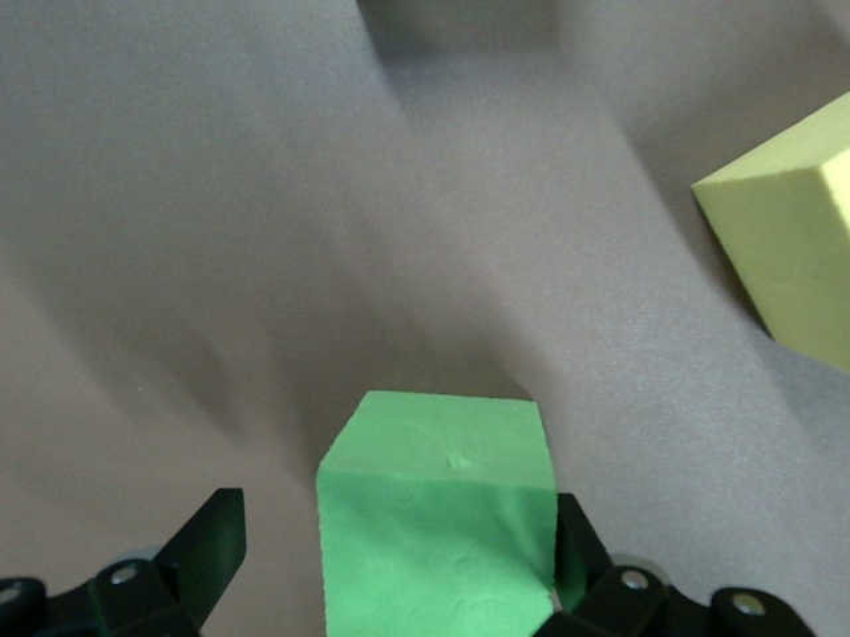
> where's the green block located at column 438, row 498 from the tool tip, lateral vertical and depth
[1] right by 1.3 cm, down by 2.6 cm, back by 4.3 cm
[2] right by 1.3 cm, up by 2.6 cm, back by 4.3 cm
2
